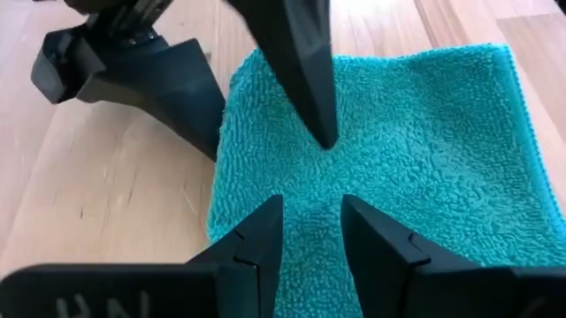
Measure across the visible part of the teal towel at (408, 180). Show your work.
True size ≈ 15.1 cm
Endpoints: (213, 186), (548, 177)
Size in pixels = √((548 − 213)² + (186 − 177)²) = 335 px
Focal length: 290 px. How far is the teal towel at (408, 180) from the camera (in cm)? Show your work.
Depth = focal length × true size ÷ size in pixels = 290 × 15.1 ÷ 335 = 13.1 cm
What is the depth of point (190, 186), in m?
0.144
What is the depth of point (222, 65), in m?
0.180
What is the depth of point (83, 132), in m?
0.162
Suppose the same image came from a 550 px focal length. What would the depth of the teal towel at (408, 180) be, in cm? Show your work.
Depth = focal length × true size ÷ size in pixels = 550 × 15.1 ÷ 335 = 24.8 cm
